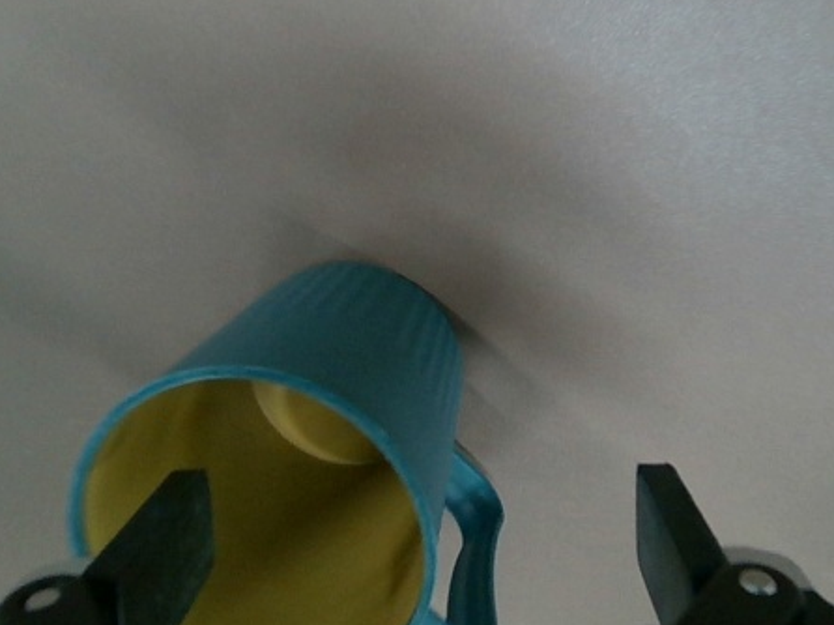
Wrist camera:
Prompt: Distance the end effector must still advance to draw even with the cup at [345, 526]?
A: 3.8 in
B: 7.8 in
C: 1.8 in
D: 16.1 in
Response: C

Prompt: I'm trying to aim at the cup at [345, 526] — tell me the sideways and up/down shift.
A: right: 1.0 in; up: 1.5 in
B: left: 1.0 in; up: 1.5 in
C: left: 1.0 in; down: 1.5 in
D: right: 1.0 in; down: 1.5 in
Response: C

